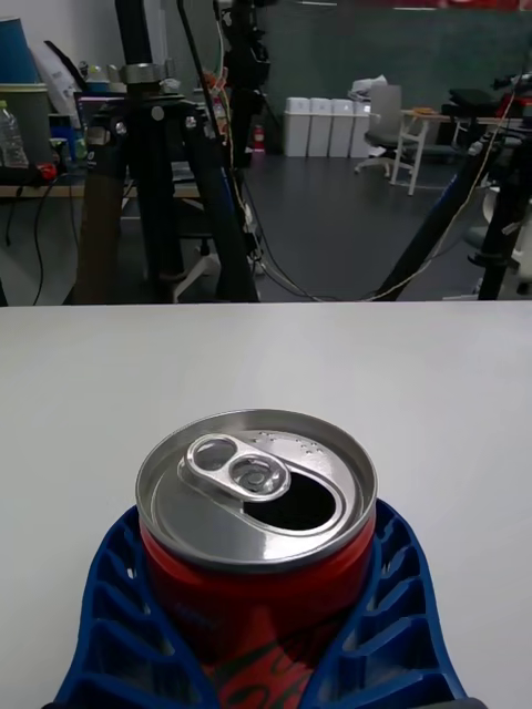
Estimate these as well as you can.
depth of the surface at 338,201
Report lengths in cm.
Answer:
Its depth is about 421.4 centimetres.
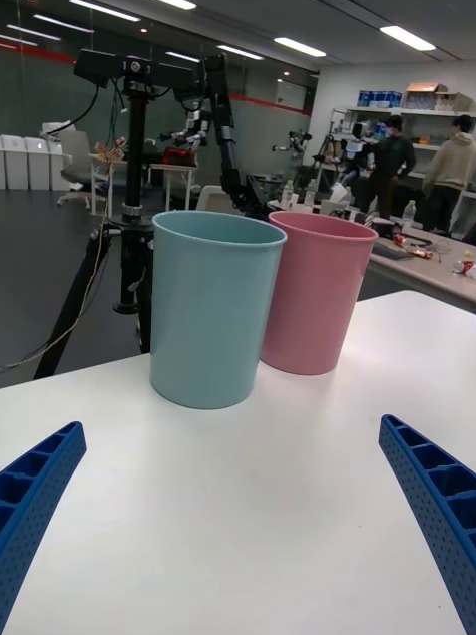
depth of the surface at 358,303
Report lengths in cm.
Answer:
Its depth is about 94.9 centimetres.
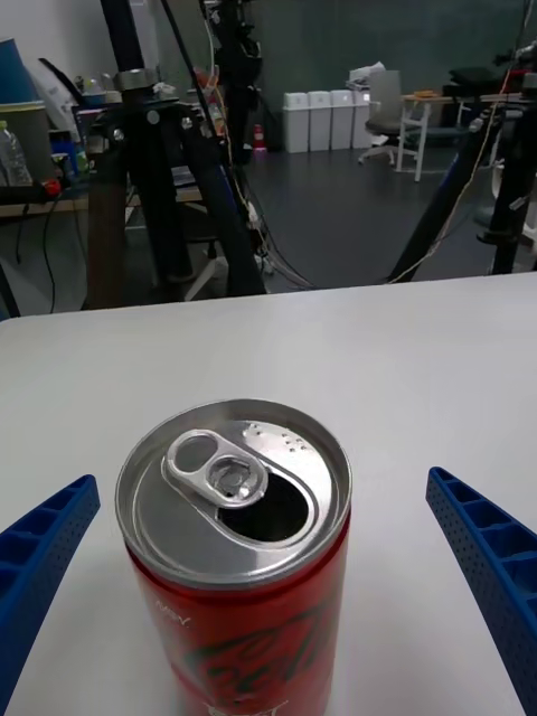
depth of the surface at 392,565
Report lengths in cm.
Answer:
Its depth is about 18.1 centimetres.
